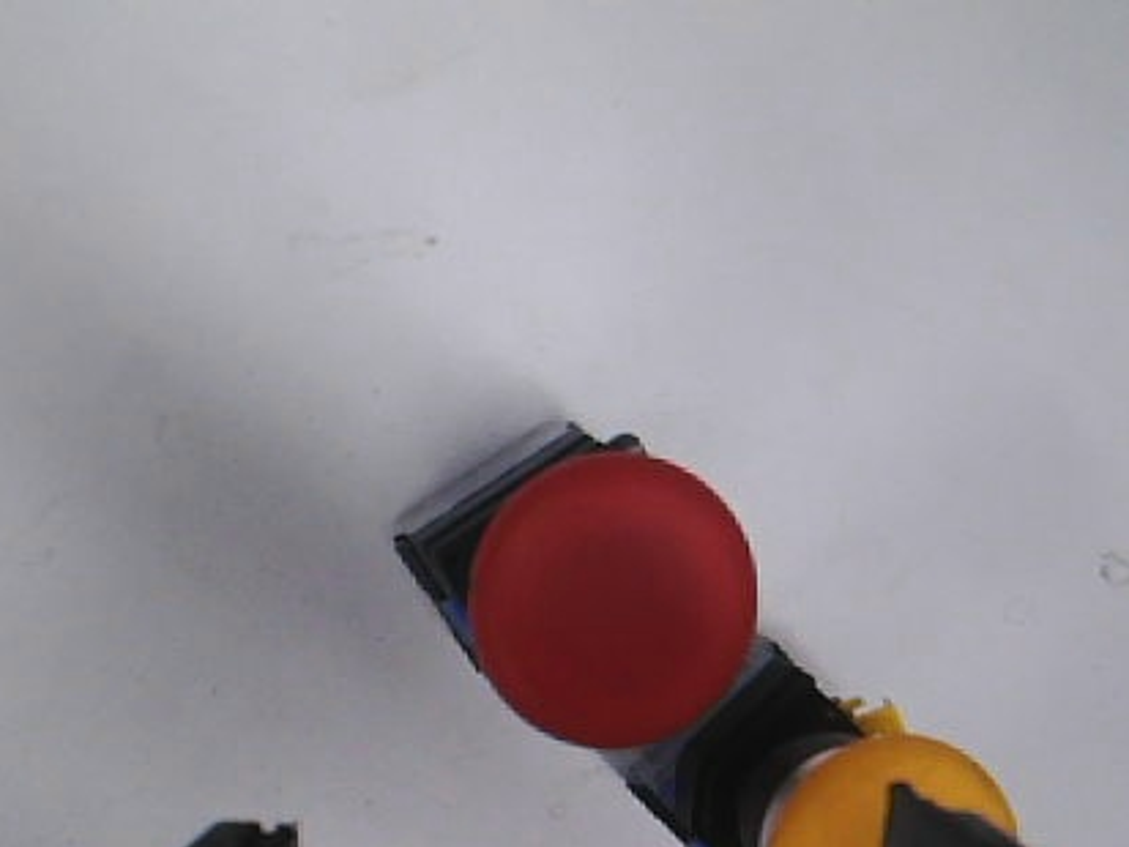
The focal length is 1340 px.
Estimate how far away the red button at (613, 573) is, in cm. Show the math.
Real size ≈ 3.8 cm
Opposite edges: (613, 454), (613, 747)
Size in the image = 747 − 454 = 293 px
Depth = focal length × real size / size in the image = 1340 × 3.8 / 293 = 17.4 cm
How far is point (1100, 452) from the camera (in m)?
0.270
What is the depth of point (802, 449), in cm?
25.5
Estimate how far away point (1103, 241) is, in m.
0.264
